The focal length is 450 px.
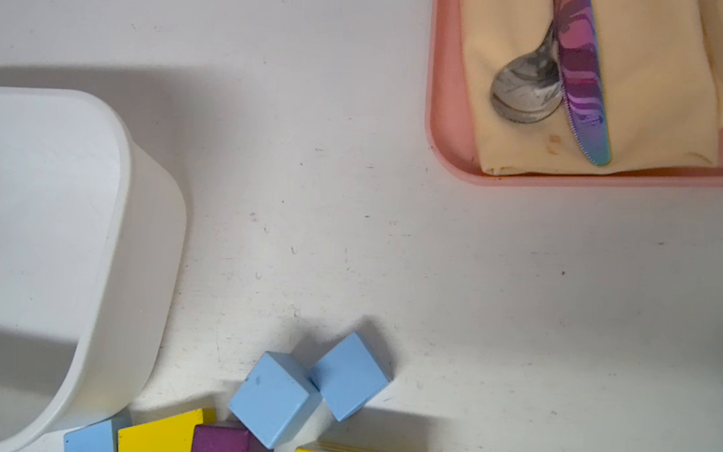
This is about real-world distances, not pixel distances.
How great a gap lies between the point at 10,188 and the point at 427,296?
289 millimetres

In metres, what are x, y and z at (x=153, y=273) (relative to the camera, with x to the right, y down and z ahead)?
(-0.108, 0.024, 0.236)

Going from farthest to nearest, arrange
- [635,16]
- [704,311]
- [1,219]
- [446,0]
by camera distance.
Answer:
1. [1,219]
2. [446,0]
3. [635,16]
4. [704,311]

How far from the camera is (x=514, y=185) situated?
0.743ft

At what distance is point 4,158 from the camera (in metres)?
0.306

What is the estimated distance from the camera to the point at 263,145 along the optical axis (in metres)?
0.275

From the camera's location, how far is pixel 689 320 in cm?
19.6

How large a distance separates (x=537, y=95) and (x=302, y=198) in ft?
0.440

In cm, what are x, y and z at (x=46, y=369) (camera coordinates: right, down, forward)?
(-18.7, 8.1, 26.7)

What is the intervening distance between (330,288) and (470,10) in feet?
0.527

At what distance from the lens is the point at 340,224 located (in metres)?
0.249

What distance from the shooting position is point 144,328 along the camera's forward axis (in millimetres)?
232

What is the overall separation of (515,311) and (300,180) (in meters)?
0.136

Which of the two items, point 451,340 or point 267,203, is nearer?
point 451,340

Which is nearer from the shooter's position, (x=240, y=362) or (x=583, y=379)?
(x=583, y=379)

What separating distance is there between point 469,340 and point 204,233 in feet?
0.529

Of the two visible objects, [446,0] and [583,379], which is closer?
[583,379]

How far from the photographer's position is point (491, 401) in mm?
205

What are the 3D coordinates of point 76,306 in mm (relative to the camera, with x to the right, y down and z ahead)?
(-172, 47, 274)

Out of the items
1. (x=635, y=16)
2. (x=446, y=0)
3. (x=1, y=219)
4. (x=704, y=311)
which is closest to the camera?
(x=704, y=311)

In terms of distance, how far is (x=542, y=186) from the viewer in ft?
0.733

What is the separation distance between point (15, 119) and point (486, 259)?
0.277 meters

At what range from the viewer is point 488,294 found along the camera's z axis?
22.1 centimetres
